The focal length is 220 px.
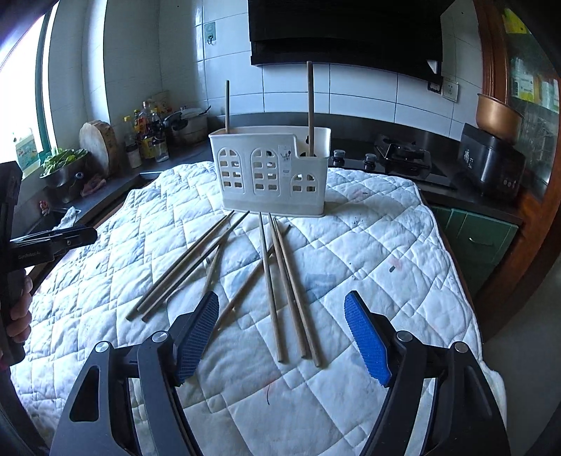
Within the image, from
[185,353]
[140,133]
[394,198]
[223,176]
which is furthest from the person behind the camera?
[140,133]

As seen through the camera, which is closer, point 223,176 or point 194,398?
point 194,398

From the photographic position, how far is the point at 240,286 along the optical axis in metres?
0.25

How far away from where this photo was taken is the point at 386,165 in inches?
25.31

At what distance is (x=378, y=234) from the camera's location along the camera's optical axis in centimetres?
32.2

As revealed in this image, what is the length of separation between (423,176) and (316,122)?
57.7 cm

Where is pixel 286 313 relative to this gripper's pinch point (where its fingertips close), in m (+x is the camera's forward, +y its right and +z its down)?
(0.095, 0.006, 0.044)

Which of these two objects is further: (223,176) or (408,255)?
(223,176)

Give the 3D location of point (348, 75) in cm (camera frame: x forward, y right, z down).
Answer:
(75.5, 32.1, -75.8)

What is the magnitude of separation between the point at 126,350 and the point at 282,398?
144 millimetres

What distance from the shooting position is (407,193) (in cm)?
42.7

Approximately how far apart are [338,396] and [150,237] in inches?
14.46

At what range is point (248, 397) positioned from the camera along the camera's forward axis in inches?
5.97

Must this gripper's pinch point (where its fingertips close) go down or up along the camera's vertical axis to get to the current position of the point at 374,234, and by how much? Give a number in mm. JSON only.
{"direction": "up", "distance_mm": 43}

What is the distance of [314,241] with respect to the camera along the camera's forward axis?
318 mm

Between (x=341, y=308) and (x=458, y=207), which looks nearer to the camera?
(x=341, y=308)

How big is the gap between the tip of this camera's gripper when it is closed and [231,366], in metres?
0.11

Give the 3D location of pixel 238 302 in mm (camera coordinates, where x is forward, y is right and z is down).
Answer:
(237, -46, 72)

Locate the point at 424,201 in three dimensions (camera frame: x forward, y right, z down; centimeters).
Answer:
(42.1, 34.2, -8.9)

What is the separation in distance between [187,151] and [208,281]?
83.7cm

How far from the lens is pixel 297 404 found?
0.15 meters

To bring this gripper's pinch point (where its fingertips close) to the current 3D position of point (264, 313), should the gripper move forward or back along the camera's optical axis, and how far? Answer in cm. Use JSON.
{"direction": "forward", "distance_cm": 9.6}

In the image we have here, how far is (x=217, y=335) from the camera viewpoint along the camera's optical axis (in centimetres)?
20.2

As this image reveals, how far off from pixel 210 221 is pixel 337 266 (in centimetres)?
22.5

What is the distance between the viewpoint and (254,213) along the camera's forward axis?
0.38m

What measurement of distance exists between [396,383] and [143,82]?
4.684 feet

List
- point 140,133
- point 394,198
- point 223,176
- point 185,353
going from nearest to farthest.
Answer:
point 185,353
point 223,176
point 394,198
point 140,133
